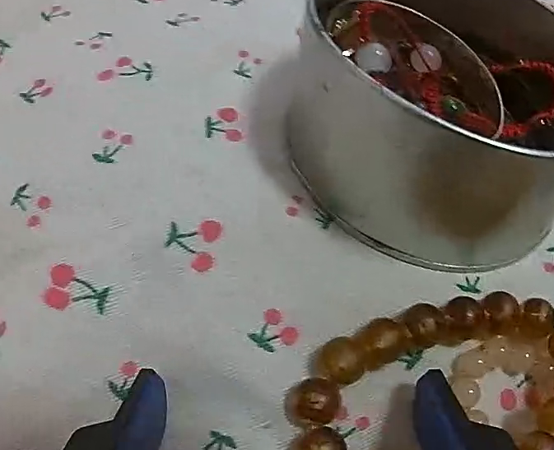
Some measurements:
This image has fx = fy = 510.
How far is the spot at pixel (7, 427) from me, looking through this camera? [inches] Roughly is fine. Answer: 4
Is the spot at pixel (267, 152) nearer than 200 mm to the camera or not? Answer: Yes
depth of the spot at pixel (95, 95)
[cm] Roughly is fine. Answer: 16
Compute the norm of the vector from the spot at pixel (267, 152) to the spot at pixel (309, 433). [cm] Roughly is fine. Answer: 8
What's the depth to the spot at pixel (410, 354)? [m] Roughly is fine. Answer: 0.12
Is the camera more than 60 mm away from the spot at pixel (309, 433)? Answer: Yes
